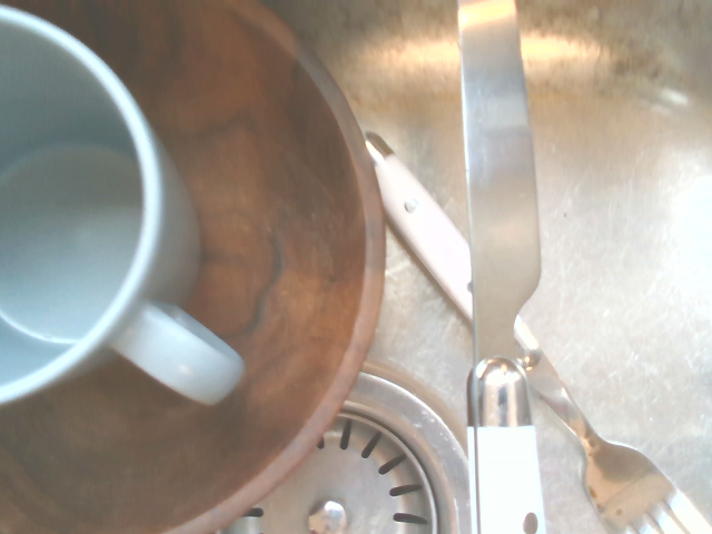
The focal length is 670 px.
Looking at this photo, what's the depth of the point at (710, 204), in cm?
18.0

